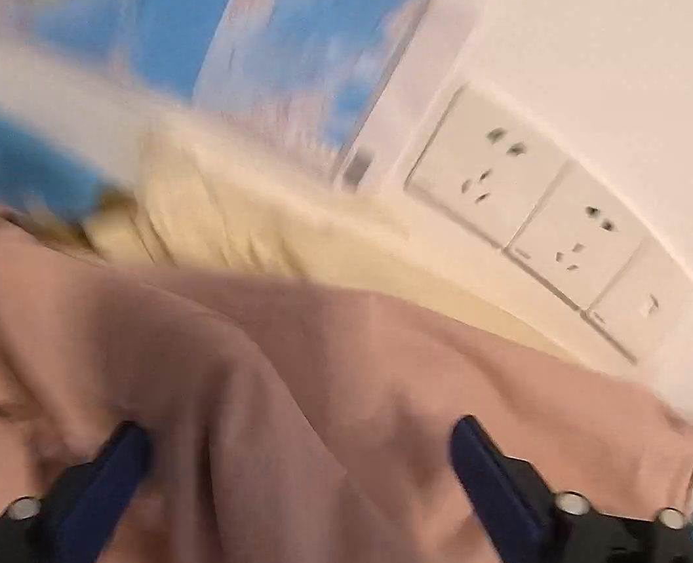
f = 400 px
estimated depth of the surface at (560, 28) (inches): 7.7
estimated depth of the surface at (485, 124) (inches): 9.5
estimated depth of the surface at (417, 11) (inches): 8.6
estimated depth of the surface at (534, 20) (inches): 7.8
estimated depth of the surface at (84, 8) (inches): 10.1
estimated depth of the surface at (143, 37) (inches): 10.4
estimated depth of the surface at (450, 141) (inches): 10.0
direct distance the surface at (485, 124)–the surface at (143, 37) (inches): 11.0
